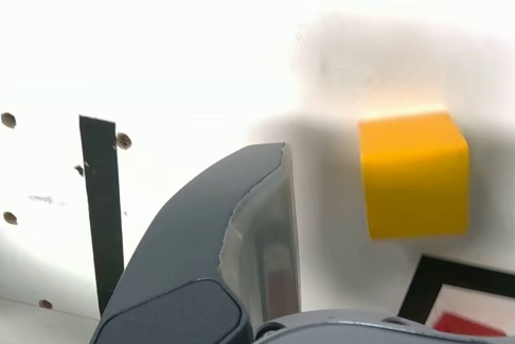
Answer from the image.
Suppose the image were accidentally flipped horizontally. Would the straight black strip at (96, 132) then show up to the left or right of the yellow cube at (412, 155)?
Right
If this shot were displayed unmirrored, unlike a selfie preview, is the straight black strip on the right or left of the yellow cube at (412, 155)?
Left
